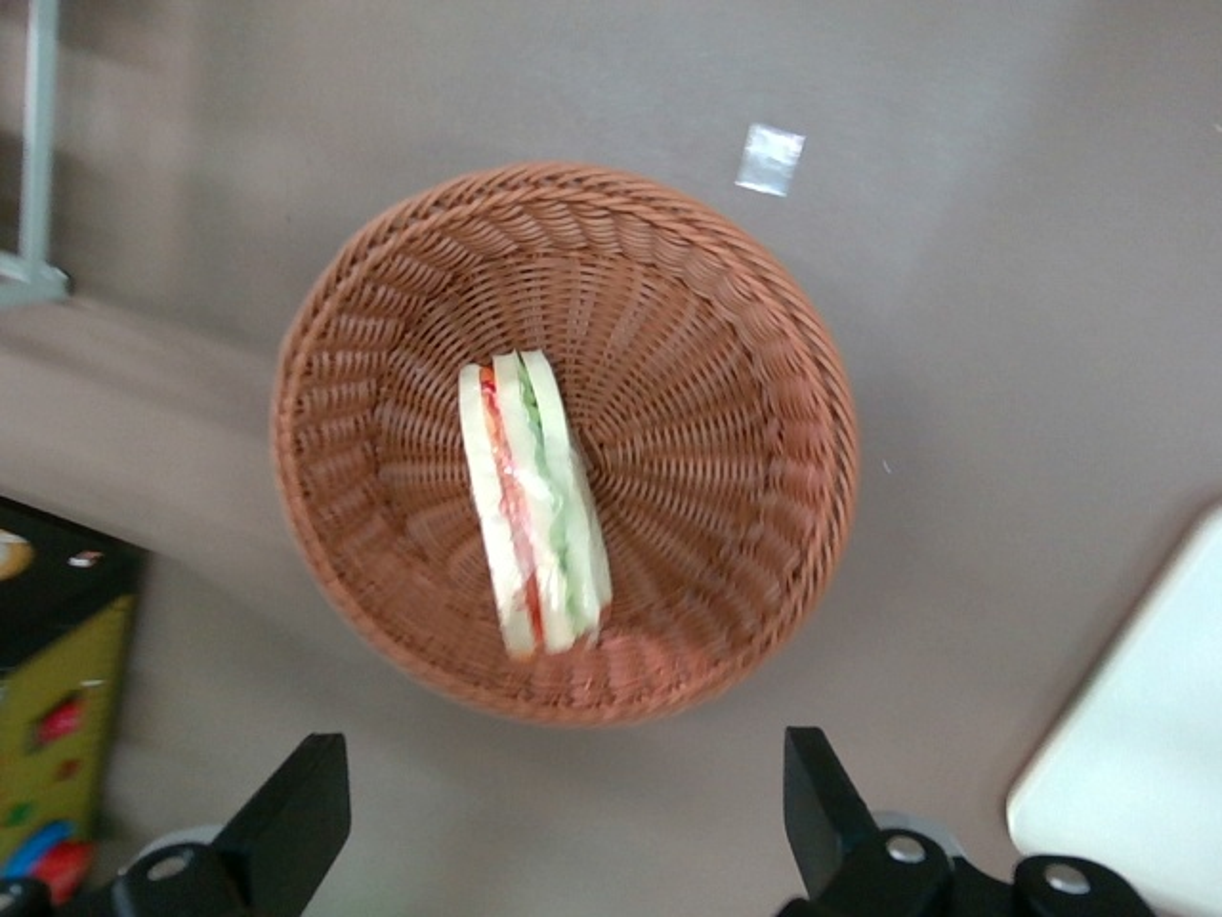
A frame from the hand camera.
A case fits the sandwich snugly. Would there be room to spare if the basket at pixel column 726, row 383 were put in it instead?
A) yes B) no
B) no

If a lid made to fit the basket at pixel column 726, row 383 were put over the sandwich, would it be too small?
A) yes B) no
B) no

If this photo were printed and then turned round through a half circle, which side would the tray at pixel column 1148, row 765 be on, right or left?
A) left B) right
A) left

